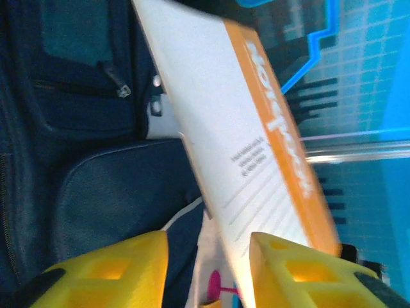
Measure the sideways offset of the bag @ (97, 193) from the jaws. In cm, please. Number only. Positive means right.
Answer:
-10.0
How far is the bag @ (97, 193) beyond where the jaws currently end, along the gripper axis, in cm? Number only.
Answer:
11.2
